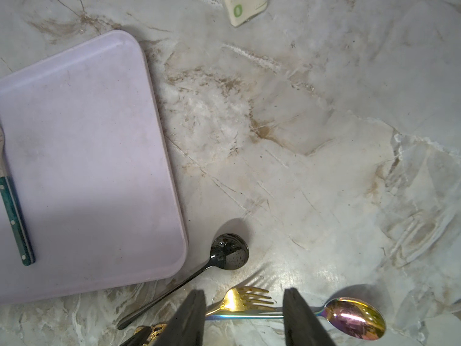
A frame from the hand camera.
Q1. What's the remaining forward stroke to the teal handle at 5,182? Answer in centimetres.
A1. 17.8 centimetres

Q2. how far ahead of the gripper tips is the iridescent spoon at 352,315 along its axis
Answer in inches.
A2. 2.6 inches

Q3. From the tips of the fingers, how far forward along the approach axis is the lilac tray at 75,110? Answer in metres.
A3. 0.206 metres

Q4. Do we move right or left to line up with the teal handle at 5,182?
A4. left

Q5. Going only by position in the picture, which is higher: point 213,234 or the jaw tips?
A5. point 213,234

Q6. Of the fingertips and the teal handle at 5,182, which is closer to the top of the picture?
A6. the teal handle at 5,182

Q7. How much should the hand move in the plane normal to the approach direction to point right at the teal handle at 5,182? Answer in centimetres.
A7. 31.9 centimetres to the left; 3.3 centimetres down

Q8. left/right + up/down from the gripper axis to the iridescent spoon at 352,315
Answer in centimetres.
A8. 10.4 centimetres to the right; 11.1 centimetres down

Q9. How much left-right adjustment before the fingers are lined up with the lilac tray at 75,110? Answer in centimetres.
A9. 21.7 centimetres to the left

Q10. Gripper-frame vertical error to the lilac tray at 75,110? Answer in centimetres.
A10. 4.9 centimetres up

